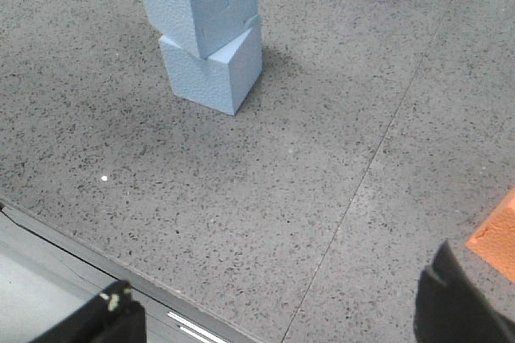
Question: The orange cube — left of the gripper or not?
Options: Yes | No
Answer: No

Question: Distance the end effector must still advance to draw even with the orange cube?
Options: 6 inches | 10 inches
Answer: 6 inches

